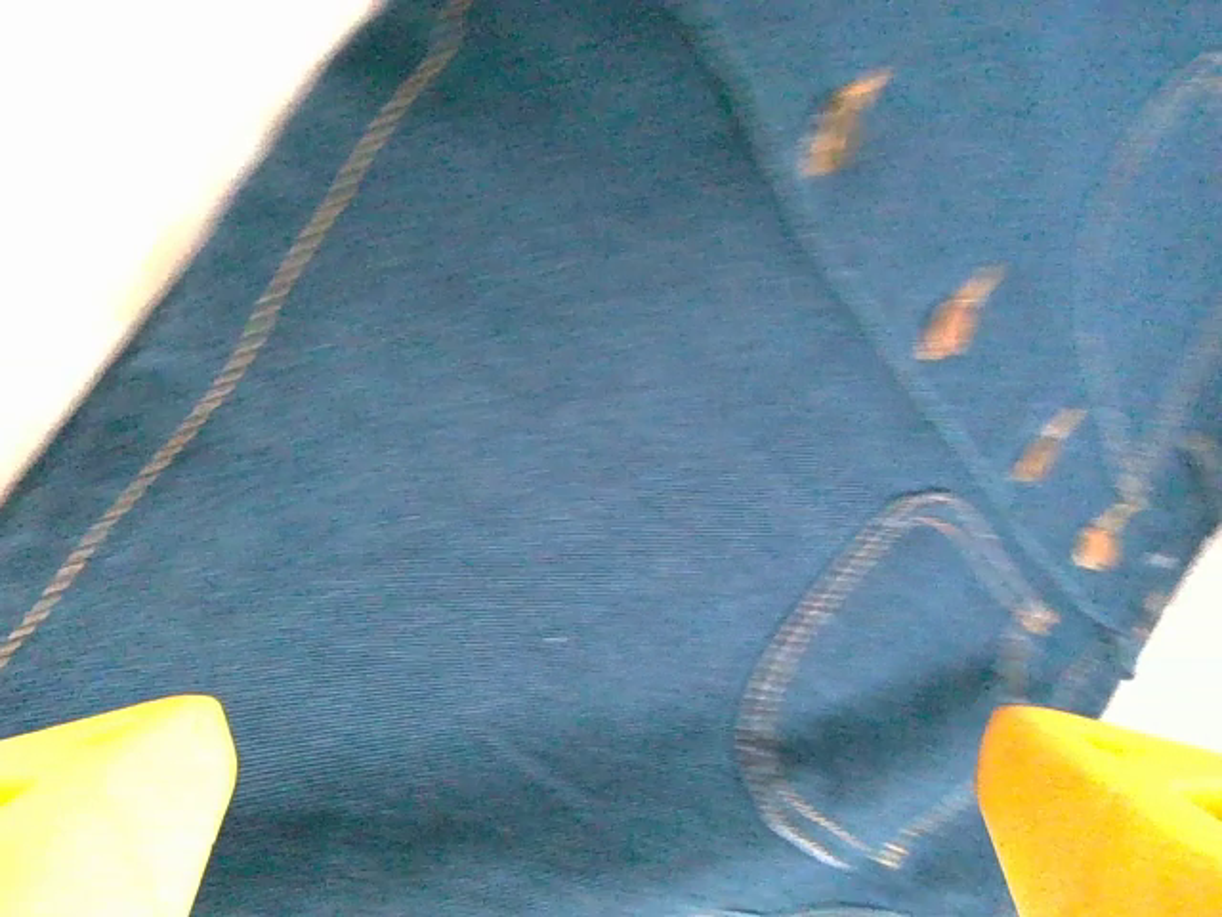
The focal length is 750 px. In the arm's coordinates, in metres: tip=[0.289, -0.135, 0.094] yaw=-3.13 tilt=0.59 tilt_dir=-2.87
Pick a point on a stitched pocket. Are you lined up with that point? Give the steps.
Stitched pocket: pixel (879, 669)
Going straight down, the gripper lands at: (396, 529)
Error right in the image: about 0.166 m
Error up in the image: about -0.089 m
Image right, in the arm's axes = (cos(yaw), sin(yaw)) = (cos(-3.13), sin(-3.13)) = (-1.000, -0.012)
Image up, in the arm's axes = (-sin(yaw), cos(yaw)) = (0.012, -1.000)
Move = error right * image right + error up * image up = 0.166 * (-1.000, -0.012) + (-0.089) * (0.012, -1.000) = (-0.167, 0.087) m
New position = tip + move = (0.289, -0.135) + (-0.167, 0.087) = (0.122, -0.048) m
Length of the move = sqrt((-0.167)^2 + 0.087^2) = 0.188 m
Lined up (within 0.02 m)? 0.188 >= 0.02, so no
